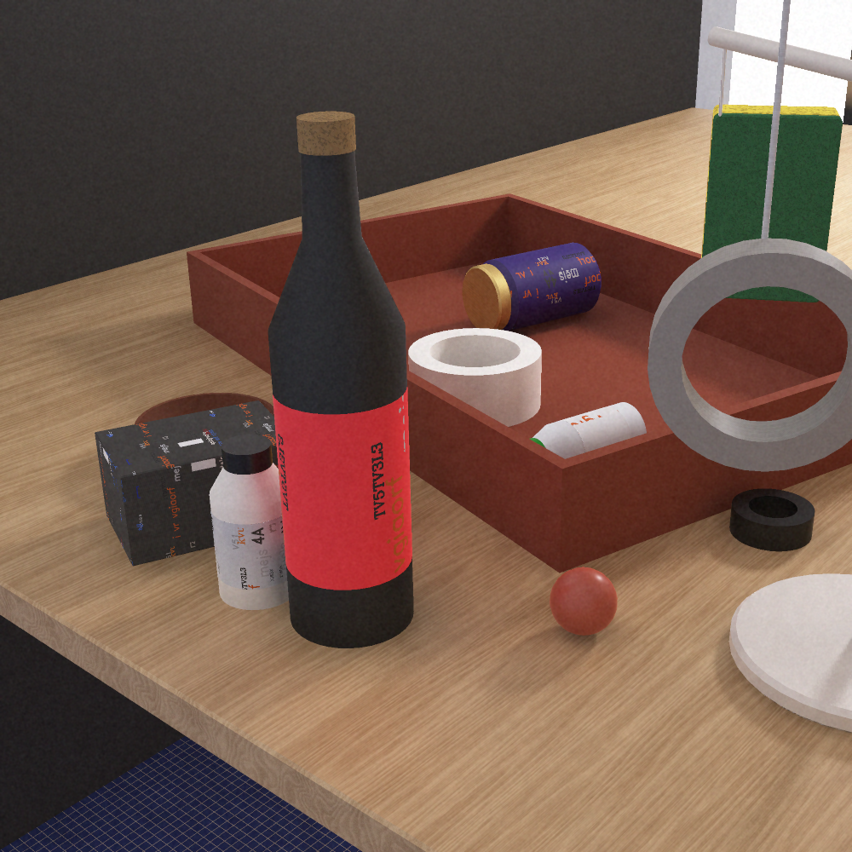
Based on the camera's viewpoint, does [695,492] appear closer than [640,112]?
Yes

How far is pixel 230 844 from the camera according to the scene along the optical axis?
1536 millimetres

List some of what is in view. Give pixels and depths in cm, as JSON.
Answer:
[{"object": "bottle", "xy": [249, 526], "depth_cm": 73.7}]

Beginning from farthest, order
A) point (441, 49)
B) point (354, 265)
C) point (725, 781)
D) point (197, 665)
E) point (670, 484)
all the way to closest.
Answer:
point (441, 49) > point (670, 484) > point (197, 665) > point (354, 265) > point (725, 781)

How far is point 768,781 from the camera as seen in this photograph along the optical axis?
60.9 cm

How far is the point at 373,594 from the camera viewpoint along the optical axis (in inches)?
27.96

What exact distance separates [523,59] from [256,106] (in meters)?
0.549

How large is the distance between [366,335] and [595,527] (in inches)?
9.26

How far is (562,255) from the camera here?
1202mm

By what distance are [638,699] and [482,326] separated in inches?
22.76

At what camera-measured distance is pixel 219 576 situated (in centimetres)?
76.7

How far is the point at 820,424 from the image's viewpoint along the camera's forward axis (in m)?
0.566

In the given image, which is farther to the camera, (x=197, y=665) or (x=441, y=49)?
(x=441, y=49)

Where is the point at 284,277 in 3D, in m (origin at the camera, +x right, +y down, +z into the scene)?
(-0.148, -0.156, 1.286)

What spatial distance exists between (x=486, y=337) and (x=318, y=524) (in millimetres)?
406

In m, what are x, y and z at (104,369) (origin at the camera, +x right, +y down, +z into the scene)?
(-0.299, -0.053, 1.143)

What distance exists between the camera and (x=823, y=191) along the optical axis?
67.1cm

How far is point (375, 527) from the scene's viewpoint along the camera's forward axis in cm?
69.4
